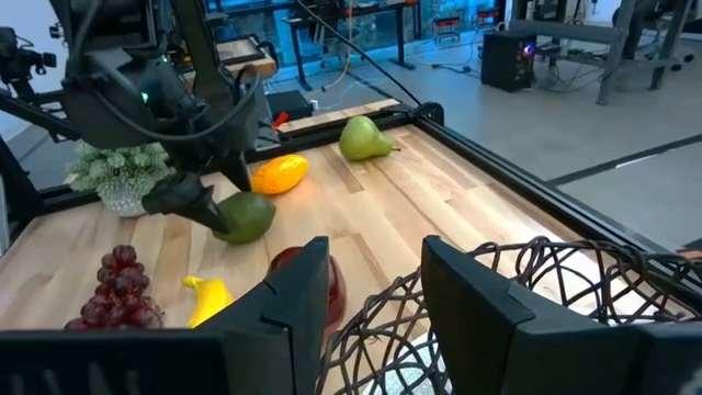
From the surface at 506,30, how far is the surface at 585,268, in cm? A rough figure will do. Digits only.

369

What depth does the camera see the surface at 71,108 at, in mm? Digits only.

278

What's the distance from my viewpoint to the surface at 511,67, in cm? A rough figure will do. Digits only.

321

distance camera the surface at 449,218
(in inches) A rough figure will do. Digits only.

18

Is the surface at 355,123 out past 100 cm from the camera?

No

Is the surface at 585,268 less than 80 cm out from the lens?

Yes

